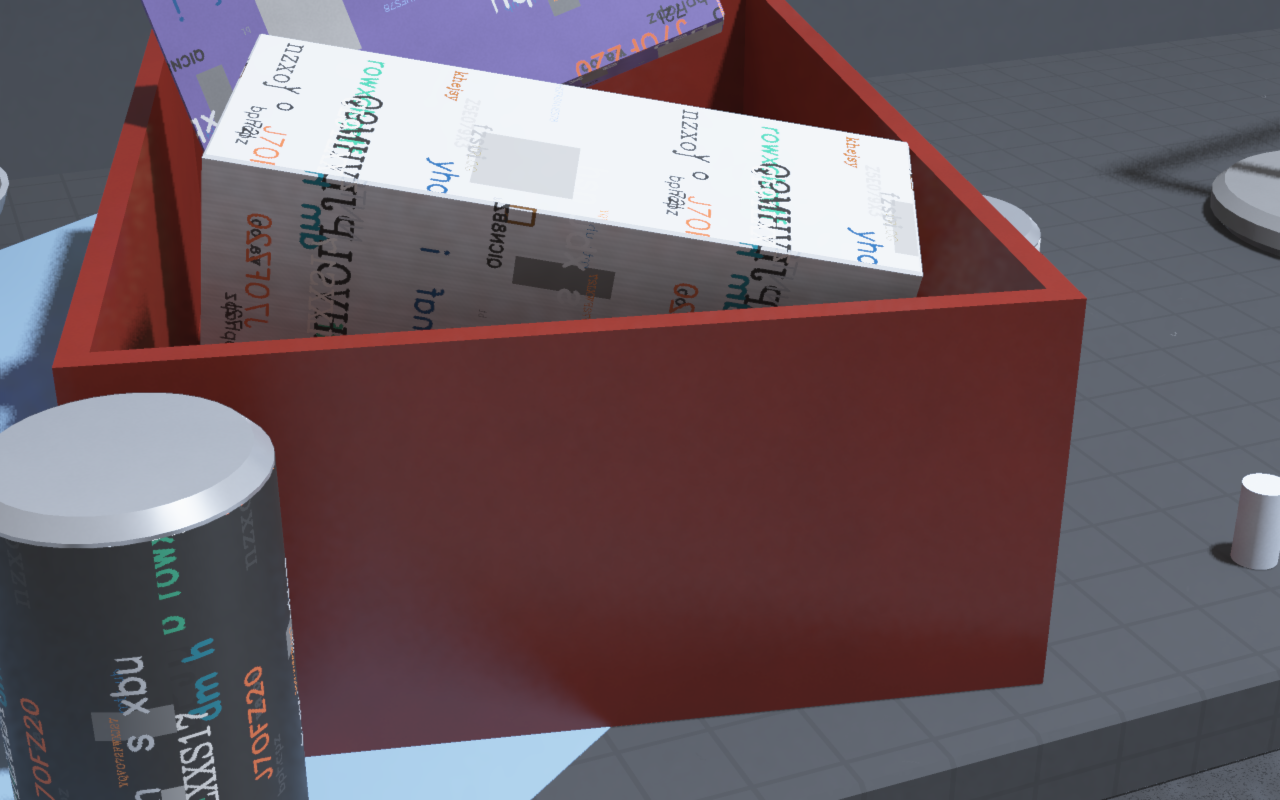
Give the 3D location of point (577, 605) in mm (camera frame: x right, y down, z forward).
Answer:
(-17, 55, 489)

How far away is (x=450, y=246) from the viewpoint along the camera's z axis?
48.5 centimetres

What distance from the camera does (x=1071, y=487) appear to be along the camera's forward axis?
2.079 feet

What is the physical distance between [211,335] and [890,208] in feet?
0.630

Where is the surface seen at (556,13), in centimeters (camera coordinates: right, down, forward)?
(-2.7, -12.5, 59.0)

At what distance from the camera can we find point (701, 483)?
1.571ft

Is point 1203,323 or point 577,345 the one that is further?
point 1203,323

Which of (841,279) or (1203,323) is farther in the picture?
(1203,323)

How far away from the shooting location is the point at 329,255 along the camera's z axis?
0.489 meters

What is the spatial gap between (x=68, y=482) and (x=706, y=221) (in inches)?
7.25

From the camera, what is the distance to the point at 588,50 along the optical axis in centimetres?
59.0

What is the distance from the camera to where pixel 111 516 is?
1.203 ft

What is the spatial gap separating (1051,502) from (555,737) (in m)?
0.151

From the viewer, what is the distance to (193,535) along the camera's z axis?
0.372 metres

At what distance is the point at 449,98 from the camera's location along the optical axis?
51.3 centimetres

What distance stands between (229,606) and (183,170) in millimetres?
386

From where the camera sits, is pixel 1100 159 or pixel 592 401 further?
pixel 1100 159
